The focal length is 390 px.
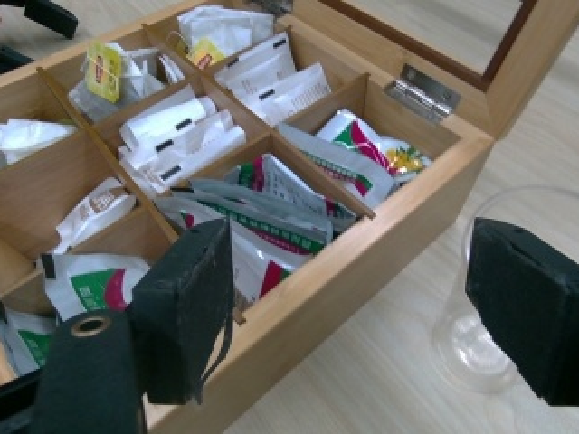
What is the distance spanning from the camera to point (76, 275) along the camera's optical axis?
162mm

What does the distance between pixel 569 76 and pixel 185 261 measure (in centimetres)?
38.6

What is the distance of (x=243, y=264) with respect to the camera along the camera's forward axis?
0.179 meters

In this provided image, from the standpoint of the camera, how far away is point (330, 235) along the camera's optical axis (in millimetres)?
163

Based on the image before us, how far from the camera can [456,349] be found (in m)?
0.177

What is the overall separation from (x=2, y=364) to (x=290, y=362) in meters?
0.115

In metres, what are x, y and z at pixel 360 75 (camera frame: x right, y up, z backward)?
(0.042, 0.083, -0.226)

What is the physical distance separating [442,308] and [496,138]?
9.8cm

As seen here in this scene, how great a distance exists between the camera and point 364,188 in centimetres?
18.6

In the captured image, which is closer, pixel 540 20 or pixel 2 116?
pixel 540 20

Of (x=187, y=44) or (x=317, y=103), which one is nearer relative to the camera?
(x=317, y=103)

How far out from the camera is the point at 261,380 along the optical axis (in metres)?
0.180

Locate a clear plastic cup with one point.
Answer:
[467,349]

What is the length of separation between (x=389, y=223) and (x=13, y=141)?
215mm

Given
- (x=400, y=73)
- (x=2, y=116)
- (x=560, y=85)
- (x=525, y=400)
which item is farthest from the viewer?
(x=560, y=85)

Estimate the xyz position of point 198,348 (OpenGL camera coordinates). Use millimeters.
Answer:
(-17, -25, -75)

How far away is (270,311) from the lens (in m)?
0.148

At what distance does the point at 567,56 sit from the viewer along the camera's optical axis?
0.342 m
